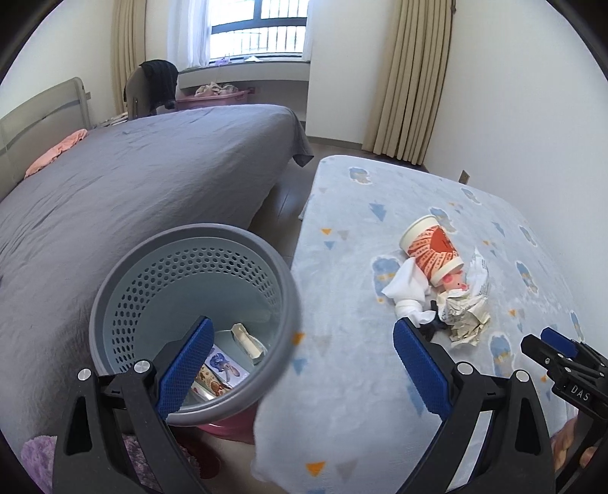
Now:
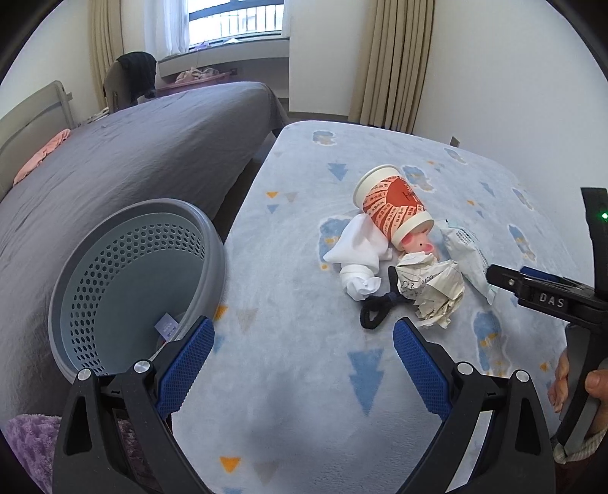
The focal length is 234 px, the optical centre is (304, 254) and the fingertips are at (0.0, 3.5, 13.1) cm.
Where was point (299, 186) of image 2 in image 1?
[349, 225]
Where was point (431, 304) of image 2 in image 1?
[467, 327]
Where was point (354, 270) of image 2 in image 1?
[409, 304]
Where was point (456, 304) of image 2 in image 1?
[484, 327]
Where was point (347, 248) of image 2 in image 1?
[404, 286]
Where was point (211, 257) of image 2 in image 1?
[288, 287]
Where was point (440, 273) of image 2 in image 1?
[476, 304]
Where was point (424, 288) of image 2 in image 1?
[464, 314]
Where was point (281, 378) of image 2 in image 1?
[357, 391]
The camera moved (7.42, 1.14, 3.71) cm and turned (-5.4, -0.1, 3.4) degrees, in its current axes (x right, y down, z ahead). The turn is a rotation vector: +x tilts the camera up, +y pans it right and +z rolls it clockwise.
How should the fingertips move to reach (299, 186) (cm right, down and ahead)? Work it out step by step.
Same point in image 1: (349, 225)
Lens distortion: small
With the camera's turn undone = (349, 225) rotated by (5.4, 0.1, -3.4) degrees = (348, 200)
Parallax in x = 348 - 299 = 49 px
Pixels from centre = 348 - 304 = 44 px
Depth = (focal length × move right - pixels from centre × move ahead) / parallax = (234 × 7.42 - 44 × 3.71) / 49 = (1736.28 - 163.24) / 49 = 1573.04 / 49 = 32.1 cm
Right of the camera ≈ -0.7 cm
Down from the camera ≈ -9.6 cm
Offset = (right, down, depth) - fingertips = (-0.7, -9.6, 32.1) - (0.0, 3.5, 13.1) = (-0.7, -13.1, 19.0) cm
Between the fingers? no
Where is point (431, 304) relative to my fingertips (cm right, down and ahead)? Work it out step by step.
Same point in image 1: (467, 327)
Lens distortion: too large to triangulate
Depth ≈ 16.4 cm
Right of the camera ≈ 10.1 cm
Down from the camera ≈ 4.0 cm
Offset = (right, down, depth) - fingertips = (10.1, 4.0, 16.4) - (0.0, 3.5, 13.1) = (10.1, 0.5, 3.3) cm
Between the fingers? no
